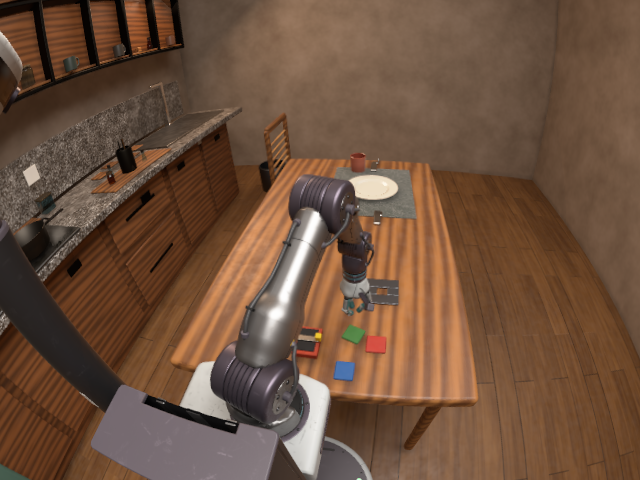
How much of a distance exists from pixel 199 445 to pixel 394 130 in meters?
3.539

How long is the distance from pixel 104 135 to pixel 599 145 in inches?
159.64

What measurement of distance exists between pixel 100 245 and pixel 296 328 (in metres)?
1.571

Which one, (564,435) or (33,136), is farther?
(33,136)

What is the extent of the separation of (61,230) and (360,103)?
3031 millimetres

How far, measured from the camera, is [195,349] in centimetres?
89.6

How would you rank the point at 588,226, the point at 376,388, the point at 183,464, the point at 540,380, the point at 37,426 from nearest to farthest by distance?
the point at 183,464 → the point at 376,388 → the point at 37,426 → the point at 540,380 → the point at 588,226

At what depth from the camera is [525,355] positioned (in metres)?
1.507

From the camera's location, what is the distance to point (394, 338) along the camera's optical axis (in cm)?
89.7

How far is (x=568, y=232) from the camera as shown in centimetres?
239.6

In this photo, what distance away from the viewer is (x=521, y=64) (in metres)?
2.519

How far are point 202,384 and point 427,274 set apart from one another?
2.820ft

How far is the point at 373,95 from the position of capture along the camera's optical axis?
3126mm

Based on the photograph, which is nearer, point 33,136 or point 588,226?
point 33,136

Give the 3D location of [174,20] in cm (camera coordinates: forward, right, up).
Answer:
(226.8, -139.3, 210.2)

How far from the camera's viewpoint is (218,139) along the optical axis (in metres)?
2.698

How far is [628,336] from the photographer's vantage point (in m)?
1.399

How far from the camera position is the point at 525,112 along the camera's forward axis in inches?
111.19

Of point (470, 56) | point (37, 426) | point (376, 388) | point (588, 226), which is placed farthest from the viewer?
point (470, 56)

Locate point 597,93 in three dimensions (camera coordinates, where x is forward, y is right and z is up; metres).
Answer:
(1.763, 2.423, 1.279)

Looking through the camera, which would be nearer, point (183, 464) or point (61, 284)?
point (183, 464)

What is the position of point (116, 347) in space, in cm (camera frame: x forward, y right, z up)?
(155.6, -123.9, -65.4)

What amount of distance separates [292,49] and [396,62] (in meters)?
1.117
